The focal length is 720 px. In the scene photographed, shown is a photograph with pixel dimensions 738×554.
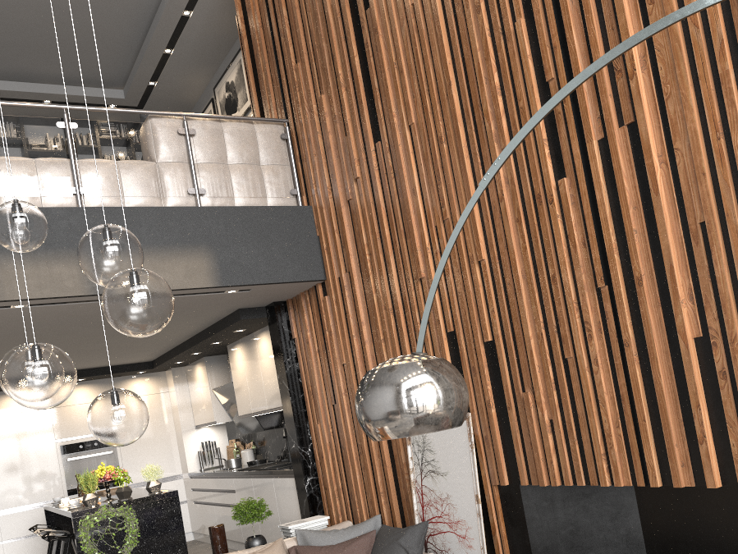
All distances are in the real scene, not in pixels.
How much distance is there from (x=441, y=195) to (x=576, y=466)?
1789 millimetres

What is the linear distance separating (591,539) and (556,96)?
9.46ft

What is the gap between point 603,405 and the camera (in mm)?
3386

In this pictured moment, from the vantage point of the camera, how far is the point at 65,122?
5.14m

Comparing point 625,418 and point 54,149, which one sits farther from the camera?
point 54,149

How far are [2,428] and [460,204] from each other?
6896 mm

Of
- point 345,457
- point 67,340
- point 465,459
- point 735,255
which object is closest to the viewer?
point 735,255

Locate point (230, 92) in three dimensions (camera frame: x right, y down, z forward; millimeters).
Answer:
(-1552, -2042, 8464)

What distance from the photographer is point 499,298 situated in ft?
13.2

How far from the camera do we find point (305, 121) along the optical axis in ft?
19.2

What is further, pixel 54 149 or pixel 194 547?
pixel 194 547

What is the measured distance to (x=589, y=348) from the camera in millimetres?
3454

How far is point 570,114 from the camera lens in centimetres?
352

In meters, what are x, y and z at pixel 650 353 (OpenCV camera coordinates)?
(1.25, 0.34, 3.15)

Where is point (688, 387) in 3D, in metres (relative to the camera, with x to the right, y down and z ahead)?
(1.35, 0.46, 2.98)

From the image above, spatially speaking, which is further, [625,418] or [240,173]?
[240,173]

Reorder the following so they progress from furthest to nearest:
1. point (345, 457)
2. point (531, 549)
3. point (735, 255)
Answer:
point (345, 457), point (531, 549), point (735, 255)

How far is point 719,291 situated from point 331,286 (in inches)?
129

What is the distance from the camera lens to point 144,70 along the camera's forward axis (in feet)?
27.9

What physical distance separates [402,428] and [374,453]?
3542mm

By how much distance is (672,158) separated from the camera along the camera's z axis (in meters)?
3.09

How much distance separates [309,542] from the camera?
4.57m

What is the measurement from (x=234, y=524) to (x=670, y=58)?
6.57 meters
